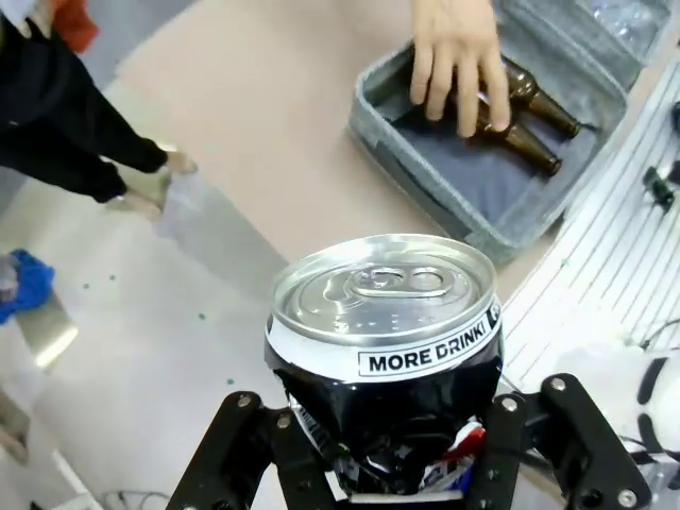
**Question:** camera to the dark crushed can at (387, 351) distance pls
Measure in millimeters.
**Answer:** Roughly 90 millimetres.

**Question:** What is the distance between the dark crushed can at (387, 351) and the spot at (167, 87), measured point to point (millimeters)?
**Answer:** approx 494 millimetres

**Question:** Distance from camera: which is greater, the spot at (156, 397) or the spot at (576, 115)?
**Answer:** The spot at (156, 397), by depth.

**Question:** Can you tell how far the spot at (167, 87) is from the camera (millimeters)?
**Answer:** It's 441 millimetres away.

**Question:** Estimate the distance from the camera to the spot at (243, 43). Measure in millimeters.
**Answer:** 451 millimetres, roughly.

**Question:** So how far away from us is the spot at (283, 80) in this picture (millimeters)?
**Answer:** Roughly 438 millimetres.

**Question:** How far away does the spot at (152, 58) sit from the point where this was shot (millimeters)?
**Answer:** Approximately 451 millimetres.

